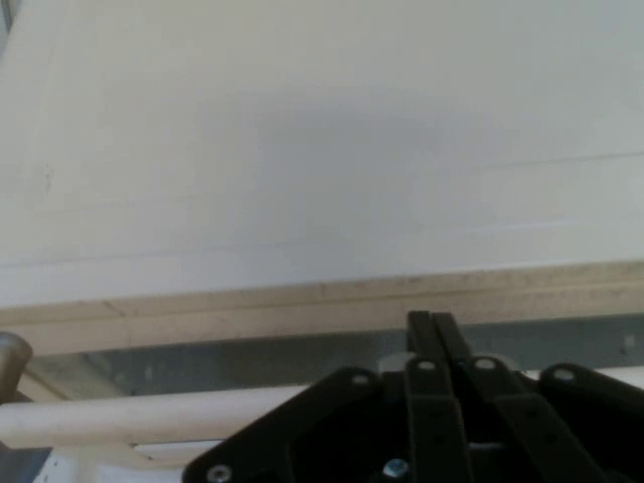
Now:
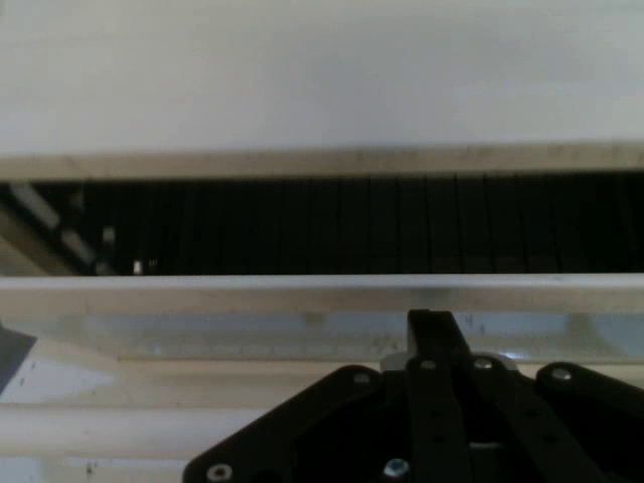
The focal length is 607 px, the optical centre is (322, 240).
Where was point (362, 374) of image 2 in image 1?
on the gripper
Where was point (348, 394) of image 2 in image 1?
on the gripper
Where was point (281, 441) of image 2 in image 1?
on the gripper
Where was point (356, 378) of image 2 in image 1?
on the gripper
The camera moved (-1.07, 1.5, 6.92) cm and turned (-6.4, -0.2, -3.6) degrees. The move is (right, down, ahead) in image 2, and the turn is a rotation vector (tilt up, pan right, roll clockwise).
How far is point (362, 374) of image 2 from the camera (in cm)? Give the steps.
Same point in image 1: it moves with the camera, so can't triangulate
Depth by eye: about 13.4 cm
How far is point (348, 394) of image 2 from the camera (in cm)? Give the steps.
Same point in image 1: it moves with the camera, so can't triangulate
Depth by eye: about 12.5 cm
